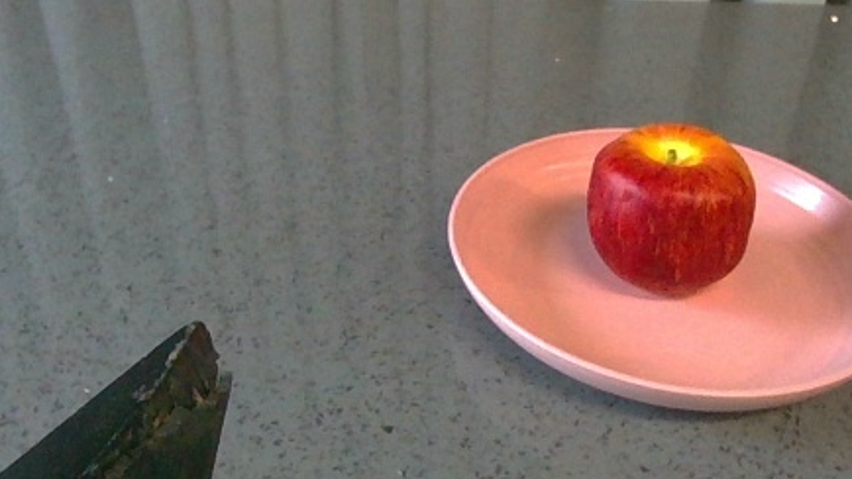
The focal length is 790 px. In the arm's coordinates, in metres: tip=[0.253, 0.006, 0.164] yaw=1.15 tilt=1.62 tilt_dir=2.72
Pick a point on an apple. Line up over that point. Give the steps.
Apple: at (674, 209)
Going straight down, the gripper lands: below the image
Gap right in the image ≈ 0.079 m
Gap up in the image ≈ 0.188 m
Image right, in the arm's axes = (cos(yaw), sin(yaw)) = (cos(1.15), sin(1.15)) = (0.408, 0.913)
Image up, in the arm's axes = (-sin(yaw), cos(yaw)) = (-0.913, 0.408)
Move = gap right * image right + gap up * image up = 0.079 * (0.408, 0.913) + 0.188 * (-0.913, 0.408) = (-0.139, 0.149) m
New position = tip + move = (0.253, 0.006) + (-0.139, 0.149) = (0.114, 0.155) m
Length of the move = sqrt((-0.139)^2 + 0.149^2) = 0.204 m
Lined up already (within 0.02 m)? 0.204 >= 0.02, so no
